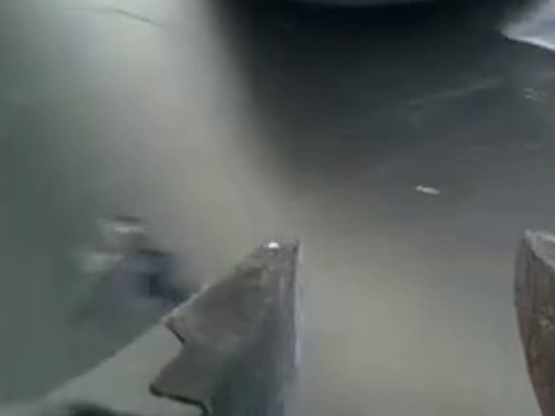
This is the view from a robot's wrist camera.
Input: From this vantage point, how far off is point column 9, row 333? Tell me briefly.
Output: About 0.207 m.
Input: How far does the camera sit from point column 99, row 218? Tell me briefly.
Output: Roughly 0.216 m from the viewpoint.
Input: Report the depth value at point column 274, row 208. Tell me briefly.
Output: Roughly 0.207 m from the viewpoint.
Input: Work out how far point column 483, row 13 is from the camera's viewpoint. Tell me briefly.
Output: It's roughly 0.220 m from the lens.
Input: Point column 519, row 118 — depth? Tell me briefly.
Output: About 0.202 m from the camera.
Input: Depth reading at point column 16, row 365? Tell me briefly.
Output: The depth is 0.203 m.
